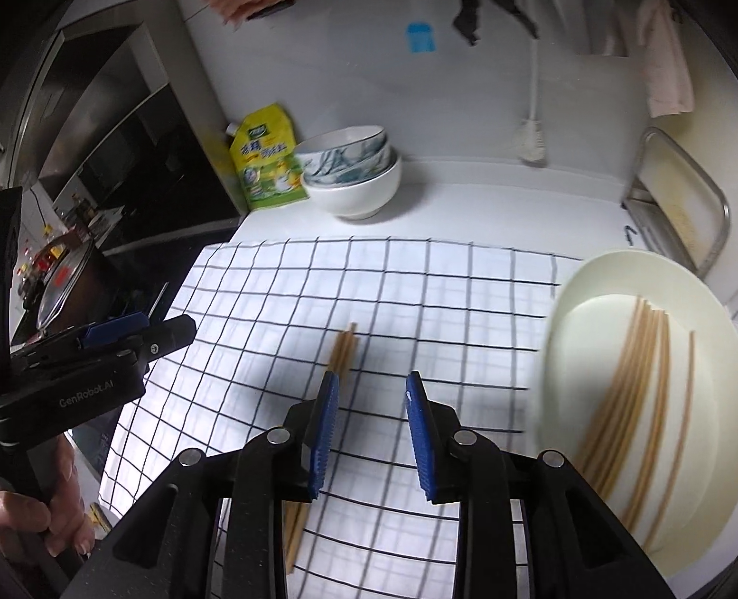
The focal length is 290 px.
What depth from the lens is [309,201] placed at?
0.468 metres

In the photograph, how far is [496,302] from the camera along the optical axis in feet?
0.915

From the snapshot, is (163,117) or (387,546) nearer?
(387,546)

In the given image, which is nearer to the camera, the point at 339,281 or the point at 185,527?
the point at 185,527

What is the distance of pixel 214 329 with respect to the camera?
13.23 inches

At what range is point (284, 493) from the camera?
6.3 cm

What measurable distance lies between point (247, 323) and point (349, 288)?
130mm

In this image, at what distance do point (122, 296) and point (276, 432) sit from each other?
0.624m

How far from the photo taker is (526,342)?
0.812 ft

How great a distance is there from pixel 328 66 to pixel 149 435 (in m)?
0.542

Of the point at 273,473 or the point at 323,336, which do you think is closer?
the point at 273,473

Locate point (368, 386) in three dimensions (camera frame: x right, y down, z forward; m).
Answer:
(0.000, 0.079, 0.256)

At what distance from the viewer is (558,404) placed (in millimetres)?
185

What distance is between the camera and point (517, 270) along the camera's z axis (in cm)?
28.0

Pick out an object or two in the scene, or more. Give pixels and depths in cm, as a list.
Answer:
- cream plate (602, 275): 20.8 cm

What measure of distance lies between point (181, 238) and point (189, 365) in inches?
13.82

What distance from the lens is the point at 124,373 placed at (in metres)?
0.083

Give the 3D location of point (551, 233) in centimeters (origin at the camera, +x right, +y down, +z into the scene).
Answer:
(24.1, -9.1, 32.6)
